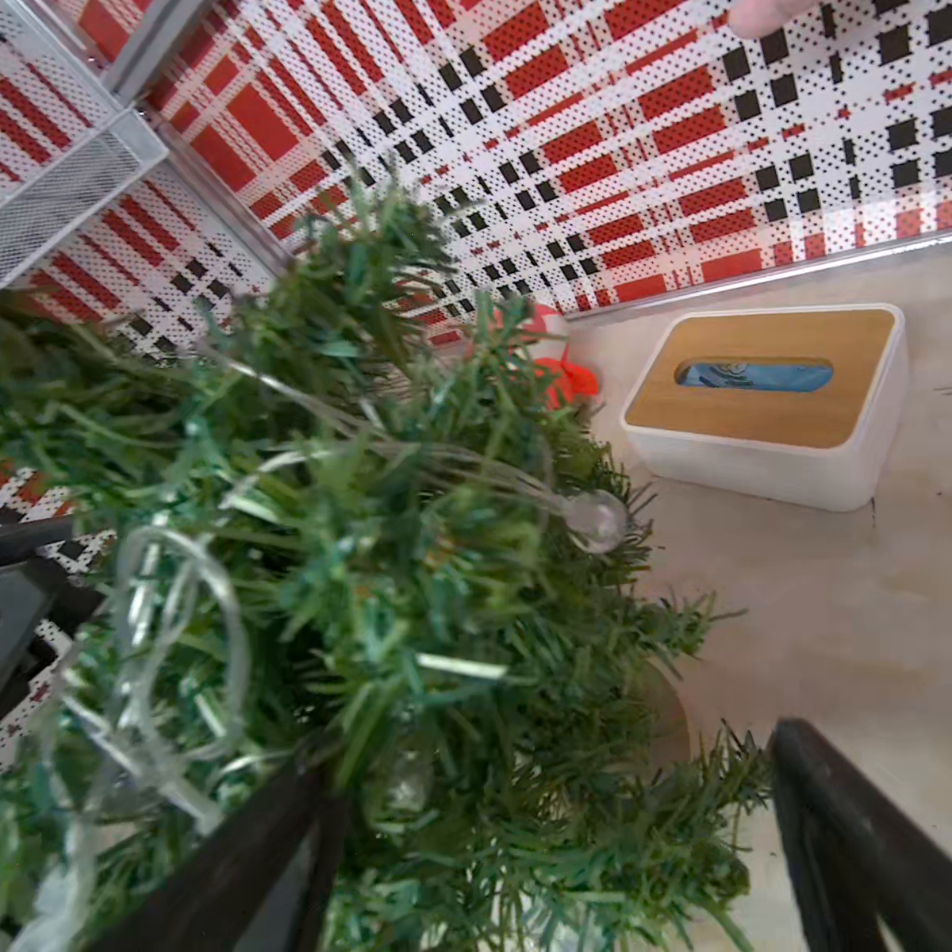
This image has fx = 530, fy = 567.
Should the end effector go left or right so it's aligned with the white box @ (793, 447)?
right
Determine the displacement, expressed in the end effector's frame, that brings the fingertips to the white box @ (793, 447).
Right by 14.9 cm, down by 5.1 cm and forward by 24.5 cm
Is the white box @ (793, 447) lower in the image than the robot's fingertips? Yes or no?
No
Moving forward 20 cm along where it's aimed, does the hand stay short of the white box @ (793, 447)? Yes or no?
Yes
